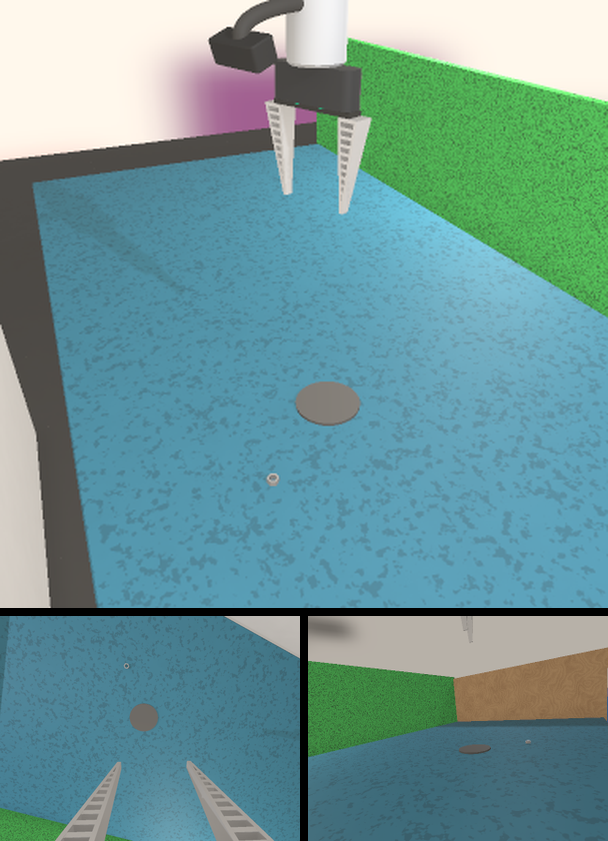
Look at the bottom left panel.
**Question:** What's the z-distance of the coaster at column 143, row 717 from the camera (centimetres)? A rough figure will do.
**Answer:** 46

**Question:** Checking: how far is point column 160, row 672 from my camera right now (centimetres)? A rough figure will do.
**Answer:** 42

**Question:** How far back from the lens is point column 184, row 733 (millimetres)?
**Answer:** 480

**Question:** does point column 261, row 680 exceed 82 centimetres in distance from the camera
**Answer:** no

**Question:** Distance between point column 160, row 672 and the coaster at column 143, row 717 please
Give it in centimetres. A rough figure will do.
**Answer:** 14

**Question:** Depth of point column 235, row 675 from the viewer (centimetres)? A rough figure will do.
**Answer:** 43

